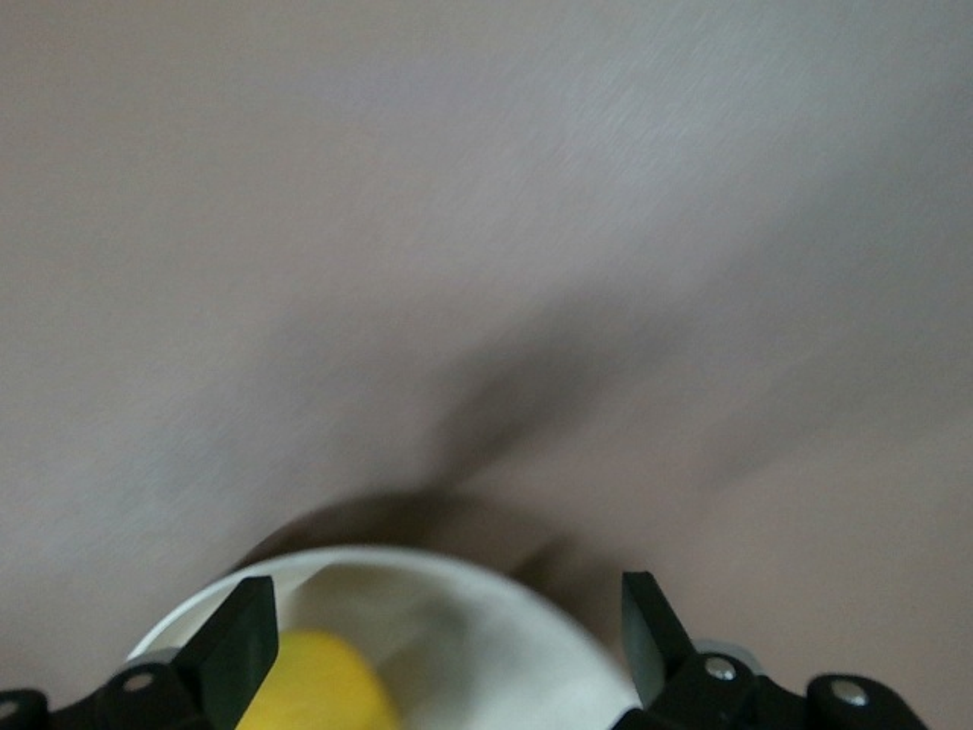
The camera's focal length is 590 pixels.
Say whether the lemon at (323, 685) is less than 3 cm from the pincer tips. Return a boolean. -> False
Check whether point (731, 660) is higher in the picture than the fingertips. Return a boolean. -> False
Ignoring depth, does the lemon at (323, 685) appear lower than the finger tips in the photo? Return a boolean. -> True
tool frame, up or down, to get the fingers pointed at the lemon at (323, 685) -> Down
